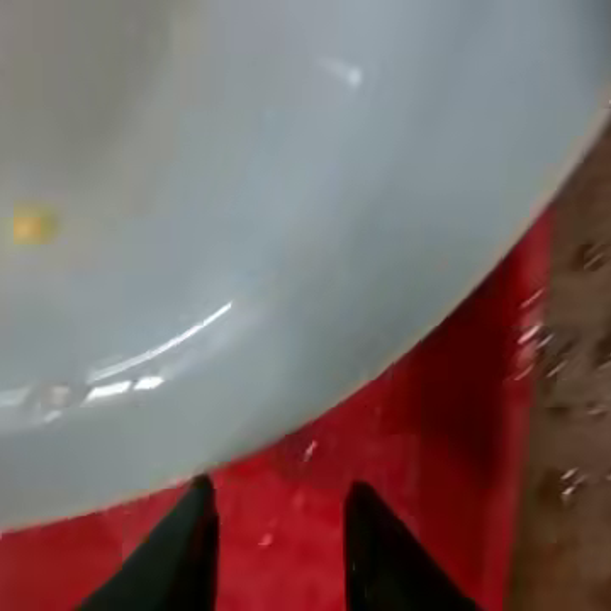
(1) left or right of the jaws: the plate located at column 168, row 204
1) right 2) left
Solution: 2) left
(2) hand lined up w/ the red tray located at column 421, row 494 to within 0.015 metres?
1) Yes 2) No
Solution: 2) No
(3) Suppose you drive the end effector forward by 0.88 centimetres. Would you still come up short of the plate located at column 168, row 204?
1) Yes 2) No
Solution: 1) Yes
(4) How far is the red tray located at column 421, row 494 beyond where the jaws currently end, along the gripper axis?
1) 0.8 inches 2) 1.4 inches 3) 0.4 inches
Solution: 1) 0.8 inches
